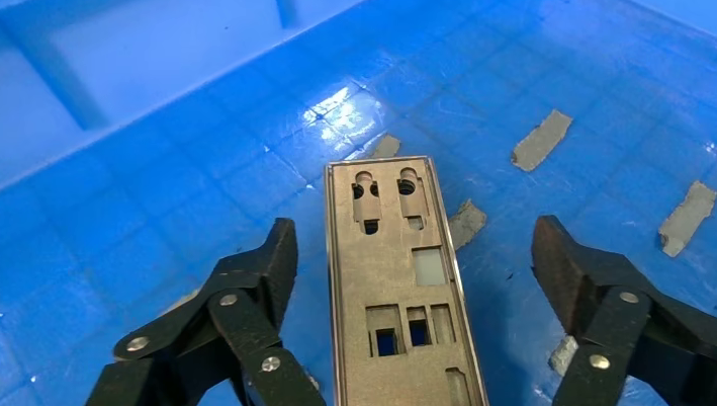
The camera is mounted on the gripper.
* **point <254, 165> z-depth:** 24.1 cm.
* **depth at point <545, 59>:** 27.6 cm.
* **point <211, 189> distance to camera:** 23.3 cm.
